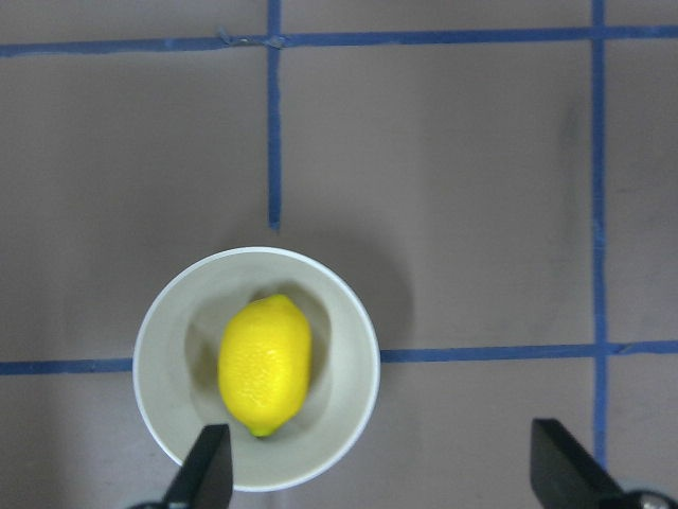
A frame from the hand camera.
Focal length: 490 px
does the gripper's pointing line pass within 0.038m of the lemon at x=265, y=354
no

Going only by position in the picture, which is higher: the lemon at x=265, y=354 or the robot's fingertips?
The lemon at x=265, y=354 is higher in the picture.

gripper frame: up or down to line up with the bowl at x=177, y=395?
Shift down.

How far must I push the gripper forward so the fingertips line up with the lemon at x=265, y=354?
Approx. 0.151m.

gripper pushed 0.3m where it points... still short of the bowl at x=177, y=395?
no

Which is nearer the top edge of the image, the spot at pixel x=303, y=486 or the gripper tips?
The gripper tips are closer to the top edge than the spot at pixel x=303, y=486.

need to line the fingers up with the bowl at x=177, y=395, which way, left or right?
Left, judging by the image.

